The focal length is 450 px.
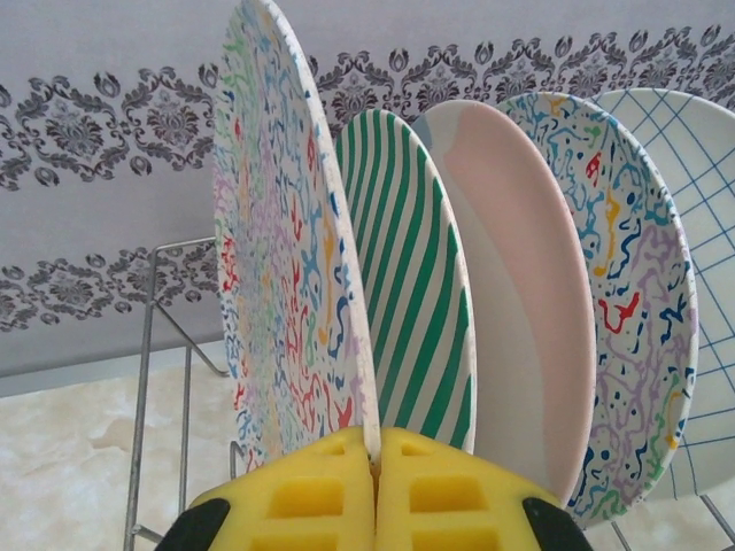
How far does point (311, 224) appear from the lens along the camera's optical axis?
4.96 inches

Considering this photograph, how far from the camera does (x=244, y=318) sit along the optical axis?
10.88 inches

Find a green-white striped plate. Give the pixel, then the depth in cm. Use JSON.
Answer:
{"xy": [419, 310], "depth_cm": 18.2}

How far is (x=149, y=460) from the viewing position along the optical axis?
343mm

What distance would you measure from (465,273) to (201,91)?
22.0 cm

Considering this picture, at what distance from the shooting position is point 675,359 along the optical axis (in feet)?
0.573

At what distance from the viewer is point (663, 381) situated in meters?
0.181

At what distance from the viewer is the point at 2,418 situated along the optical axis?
365mm

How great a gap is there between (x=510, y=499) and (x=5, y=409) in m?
0.451

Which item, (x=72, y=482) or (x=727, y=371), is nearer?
(x=727, y=371)

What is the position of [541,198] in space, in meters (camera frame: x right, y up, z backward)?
(0.068, 0.032, -0.176)

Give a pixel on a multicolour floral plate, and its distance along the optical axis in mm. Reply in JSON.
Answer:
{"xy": [281, 264], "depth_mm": 167}

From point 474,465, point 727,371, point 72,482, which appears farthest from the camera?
point 72,482

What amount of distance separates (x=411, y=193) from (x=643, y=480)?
0.504 ft

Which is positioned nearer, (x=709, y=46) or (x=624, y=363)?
(x=624, y=363)

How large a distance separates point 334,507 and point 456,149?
208 mm

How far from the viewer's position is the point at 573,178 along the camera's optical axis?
0.758 feet

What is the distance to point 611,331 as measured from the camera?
0.692 ft

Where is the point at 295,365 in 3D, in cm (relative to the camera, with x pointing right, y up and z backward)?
(-2.6, -3.1, -16.6)

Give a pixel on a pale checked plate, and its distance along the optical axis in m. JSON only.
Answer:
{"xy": [701, 172], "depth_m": 0.231}
